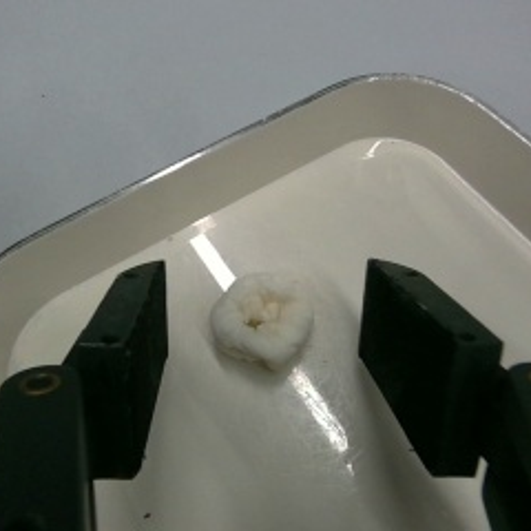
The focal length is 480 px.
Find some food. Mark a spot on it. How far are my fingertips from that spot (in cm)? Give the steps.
Where the fingertips would meet: at (262, 293), depth: about 11.2 cm
Food: at (262, 313), depth: about 10.9 cm
Ahead = object depth - fingertip depth = 10.9 - 11.2 = -0.3 cm
Right of the fingertips: about 0.0 cm
Down from the fingertips: about 0.4 cm
Distance = sqrt(ahead^2 + right^2 + down^2) = sqrt((-0.3)^2 + 0.0^2 + 0.4^2) = 0.5 cm
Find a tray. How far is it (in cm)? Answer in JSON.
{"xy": [386, 171], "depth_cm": 13.8}
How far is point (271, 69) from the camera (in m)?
0.17
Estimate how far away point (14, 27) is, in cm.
18.9
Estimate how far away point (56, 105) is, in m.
0.17
